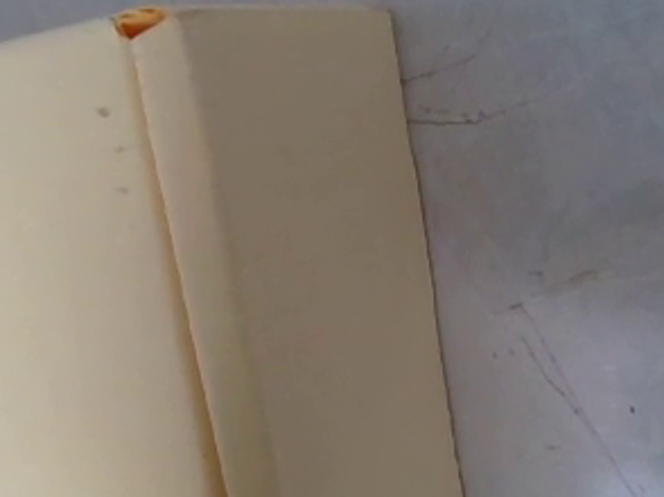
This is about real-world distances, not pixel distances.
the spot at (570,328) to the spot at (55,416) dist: 2.4 inches
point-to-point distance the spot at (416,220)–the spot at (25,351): 1.9 inches
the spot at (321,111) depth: 3.8 inches
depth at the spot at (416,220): 4.5 inches
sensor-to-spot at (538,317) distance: 4.3 inches
